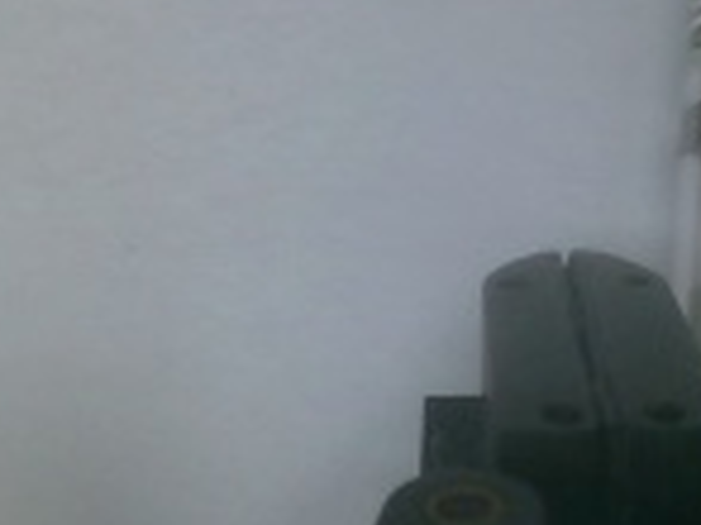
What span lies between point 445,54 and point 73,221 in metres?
0.049

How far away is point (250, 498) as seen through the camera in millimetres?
113

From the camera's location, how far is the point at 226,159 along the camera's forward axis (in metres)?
0.127

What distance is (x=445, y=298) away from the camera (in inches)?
4.58

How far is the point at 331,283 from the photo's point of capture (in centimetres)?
11.9

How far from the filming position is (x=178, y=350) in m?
0.120

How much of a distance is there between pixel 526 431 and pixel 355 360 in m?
0.044

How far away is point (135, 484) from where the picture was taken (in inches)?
4.56

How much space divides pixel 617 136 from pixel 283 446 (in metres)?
0.052

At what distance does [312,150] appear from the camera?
12.5cm

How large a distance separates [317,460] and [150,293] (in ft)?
0.092

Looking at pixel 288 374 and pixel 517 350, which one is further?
pixel 288 374

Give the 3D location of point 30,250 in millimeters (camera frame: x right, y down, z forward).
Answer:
(-37, -1, 127)

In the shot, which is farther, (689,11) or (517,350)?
(689,11)

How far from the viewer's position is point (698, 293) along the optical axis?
0.365 feet

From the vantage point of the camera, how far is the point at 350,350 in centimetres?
11.6

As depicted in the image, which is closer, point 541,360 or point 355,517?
point 541,360

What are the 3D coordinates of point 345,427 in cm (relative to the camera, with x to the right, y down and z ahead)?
(0.0, 1.8, 11.4)

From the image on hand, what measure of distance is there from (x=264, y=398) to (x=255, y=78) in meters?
0.040

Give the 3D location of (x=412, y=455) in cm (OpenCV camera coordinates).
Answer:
(0.7, 2.1, 11.1)

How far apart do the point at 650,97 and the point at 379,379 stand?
46 mm
